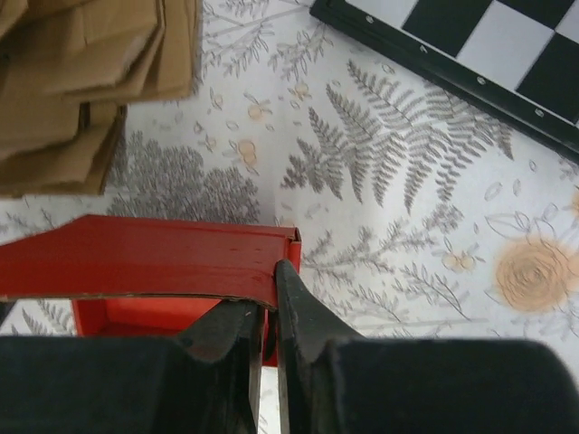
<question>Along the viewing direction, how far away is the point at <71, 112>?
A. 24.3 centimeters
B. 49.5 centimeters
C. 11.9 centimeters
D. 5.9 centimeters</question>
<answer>A. 24.3 centimeters</answer>
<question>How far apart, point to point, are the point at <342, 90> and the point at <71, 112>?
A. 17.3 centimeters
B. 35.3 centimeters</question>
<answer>A. 17.3 centimeters</answer>
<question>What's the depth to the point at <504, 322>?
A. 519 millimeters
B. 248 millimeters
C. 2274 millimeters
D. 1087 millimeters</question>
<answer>B. 248 millimeters</answer>
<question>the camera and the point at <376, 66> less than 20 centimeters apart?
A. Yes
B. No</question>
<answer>B. No</answer>
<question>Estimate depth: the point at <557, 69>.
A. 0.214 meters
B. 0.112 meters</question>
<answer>A. 0.214 meters</answer>
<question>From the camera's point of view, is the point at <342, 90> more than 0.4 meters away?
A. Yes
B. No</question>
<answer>B. No</answer>
